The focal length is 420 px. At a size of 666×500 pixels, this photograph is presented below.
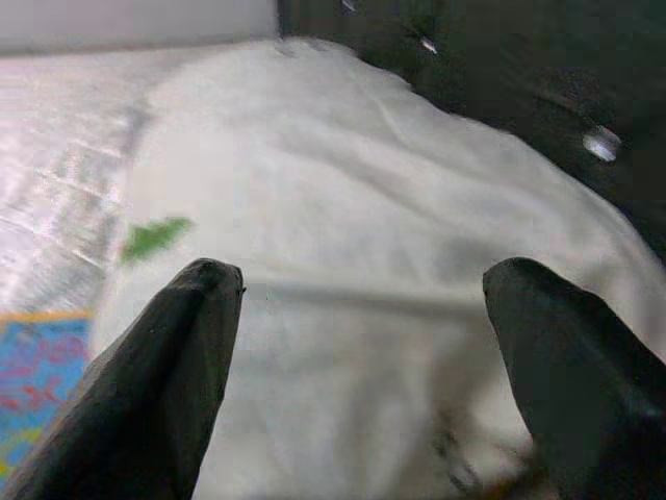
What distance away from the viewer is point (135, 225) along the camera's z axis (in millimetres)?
258

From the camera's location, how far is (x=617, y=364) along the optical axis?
63 mm

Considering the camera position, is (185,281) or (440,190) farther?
(440,190)

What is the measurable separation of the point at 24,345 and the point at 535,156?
418 mm

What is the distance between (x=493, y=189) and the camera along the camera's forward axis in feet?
0.764

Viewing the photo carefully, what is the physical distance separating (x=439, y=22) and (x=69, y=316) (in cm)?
45.2

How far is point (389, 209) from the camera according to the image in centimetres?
22.6

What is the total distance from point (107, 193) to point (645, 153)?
0.566 metres

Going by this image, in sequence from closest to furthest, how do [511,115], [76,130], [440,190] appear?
1. [440,190]
2. [511,115]
3. [76,130]

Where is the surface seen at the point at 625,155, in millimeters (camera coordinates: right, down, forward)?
(182, -56, 264)

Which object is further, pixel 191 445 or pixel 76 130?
pixel 76 130

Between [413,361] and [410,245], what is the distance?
58 millimetres

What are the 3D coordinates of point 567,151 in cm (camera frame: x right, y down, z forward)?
(16.8, -6.8, 30.4)

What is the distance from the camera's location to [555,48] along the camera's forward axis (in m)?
0.299

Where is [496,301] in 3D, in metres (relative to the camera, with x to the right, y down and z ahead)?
(0.039, 0.013, 0.102)

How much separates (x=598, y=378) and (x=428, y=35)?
463 millimetres

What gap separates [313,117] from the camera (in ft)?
0.949

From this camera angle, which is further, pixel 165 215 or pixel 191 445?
pixel 165 215

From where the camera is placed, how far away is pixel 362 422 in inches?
8.09

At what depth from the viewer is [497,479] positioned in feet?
0.805

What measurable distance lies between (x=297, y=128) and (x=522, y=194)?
0.145 meters

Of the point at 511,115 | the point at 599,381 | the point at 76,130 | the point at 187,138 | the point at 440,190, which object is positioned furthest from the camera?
the point at 76,130

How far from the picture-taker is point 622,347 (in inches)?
2.56
